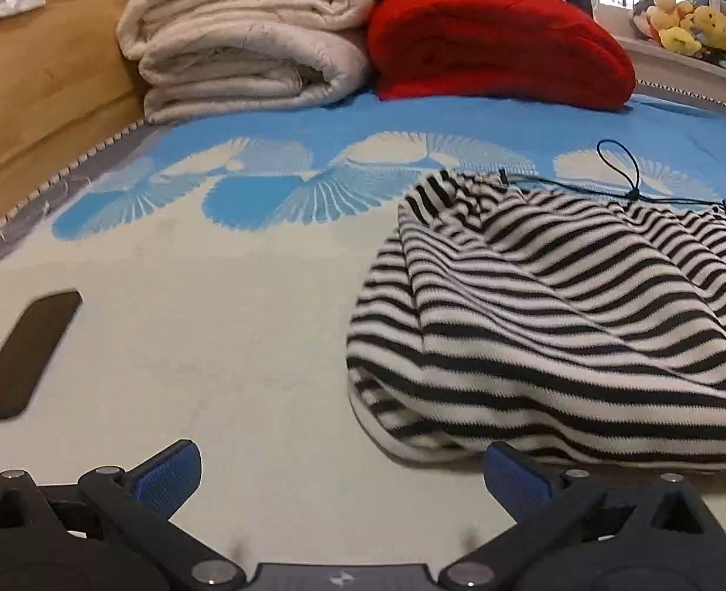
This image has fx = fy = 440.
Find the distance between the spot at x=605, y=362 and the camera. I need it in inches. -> 7.3 in
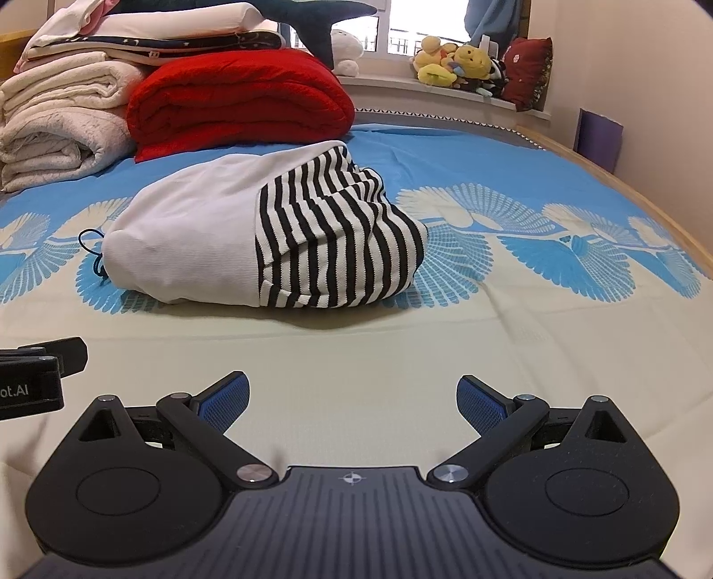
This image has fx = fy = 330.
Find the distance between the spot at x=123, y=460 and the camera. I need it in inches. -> 1.9 in
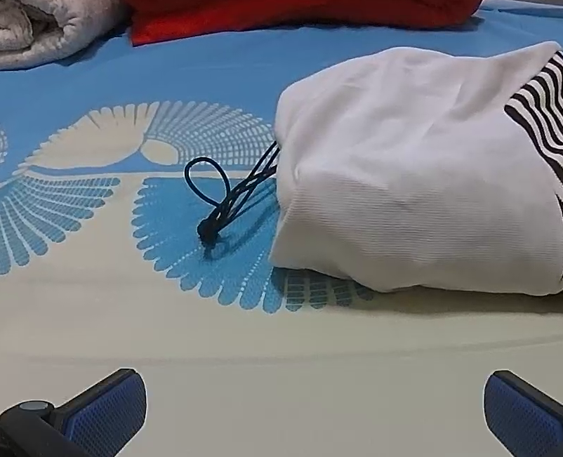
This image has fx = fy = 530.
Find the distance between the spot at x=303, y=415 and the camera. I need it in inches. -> 9.8 in
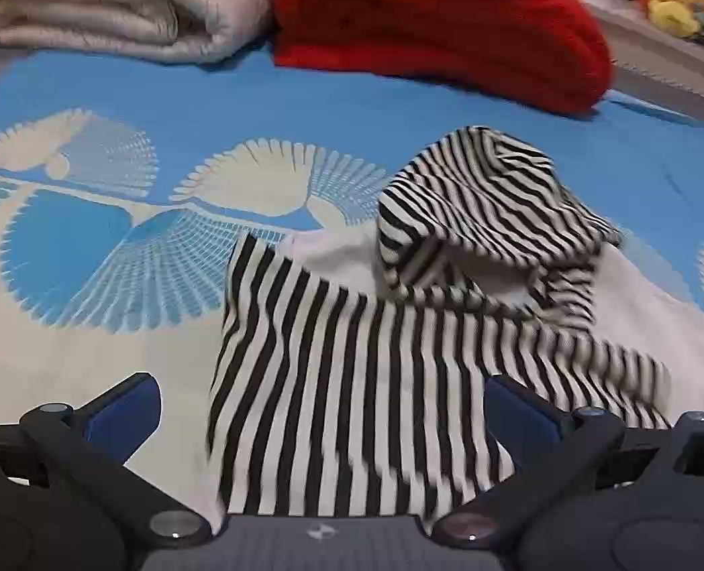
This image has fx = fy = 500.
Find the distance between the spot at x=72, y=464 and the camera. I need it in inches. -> 2.8 in
